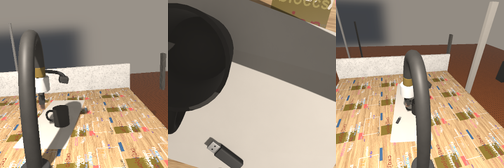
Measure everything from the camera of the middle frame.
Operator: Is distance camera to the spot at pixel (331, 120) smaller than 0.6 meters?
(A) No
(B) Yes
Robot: (B)
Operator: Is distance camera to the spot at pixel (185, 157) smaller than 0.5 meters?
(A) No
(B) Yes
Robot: (B)
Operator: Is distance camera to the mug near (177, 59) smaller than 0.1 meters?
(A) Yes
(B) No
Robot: (B)
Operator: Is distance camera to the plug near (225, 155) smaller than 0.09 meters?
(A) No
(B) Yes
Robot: (A)
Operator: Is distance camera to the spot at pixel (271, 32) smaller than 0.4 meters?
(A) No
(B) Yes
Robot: (B)
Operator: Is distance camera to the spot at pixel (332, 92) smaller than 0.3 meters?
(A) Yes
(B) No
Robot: (A)
